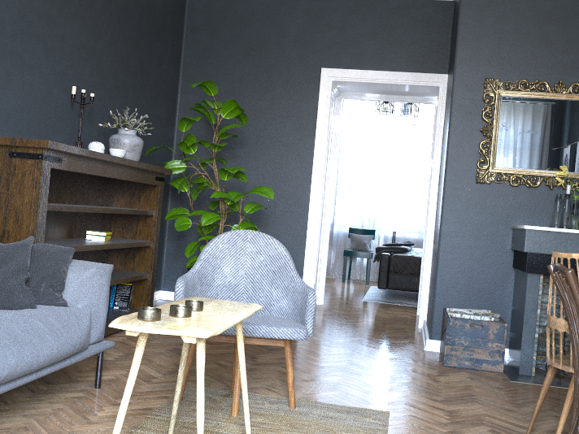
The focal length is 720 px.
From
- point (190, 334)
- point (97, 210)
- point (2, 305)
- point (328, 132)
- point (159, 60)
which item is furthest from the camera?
point (328, 132)

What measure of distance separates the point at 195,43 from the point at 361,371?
12.5 feet

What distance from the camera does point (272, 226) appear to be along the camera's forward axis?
6.70m

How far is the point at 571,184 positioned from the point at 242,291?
2.76 metres

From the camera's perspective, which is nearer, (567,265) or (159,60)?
(567,265)

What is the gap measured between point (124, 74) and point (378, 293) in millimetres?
4846

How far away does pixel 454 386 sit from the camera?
165 inches

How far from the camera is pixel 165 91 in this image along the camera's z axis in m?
6.53

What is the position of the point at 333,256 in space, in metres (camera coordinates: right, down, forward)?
(0.69, 0.61, 11.18)

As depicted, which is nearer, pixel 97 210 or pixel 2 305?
pixel 2 305

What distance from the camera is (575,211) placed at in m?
5.12

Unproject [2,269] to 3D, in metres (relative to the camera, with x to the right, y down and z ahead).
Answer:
(-1.16, 0.21, 2.91)

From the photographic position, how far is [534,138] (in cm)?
522

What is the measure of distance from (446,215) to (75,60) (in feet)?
9.31

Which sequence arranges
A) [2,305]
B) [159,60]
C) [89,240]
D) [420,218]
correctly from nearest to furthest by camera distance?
[2,305], [89,240], [159,60], [420,218]

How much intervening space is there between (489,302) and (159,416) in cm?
301

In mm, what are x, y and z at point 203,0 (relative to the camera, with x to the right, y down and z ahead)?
(-817, -2063, 6840)

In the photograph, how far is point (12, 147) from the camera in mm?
3671

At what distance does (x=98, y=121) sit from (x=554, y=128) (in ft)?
10.8

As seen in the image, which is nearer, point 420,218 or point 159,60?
point 159,60

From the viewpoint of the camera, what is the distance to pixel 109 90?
5.35 meters

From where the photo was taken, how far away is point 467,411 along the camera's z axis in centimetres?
363

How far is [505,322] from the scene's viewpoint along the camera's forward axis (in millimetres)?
4761
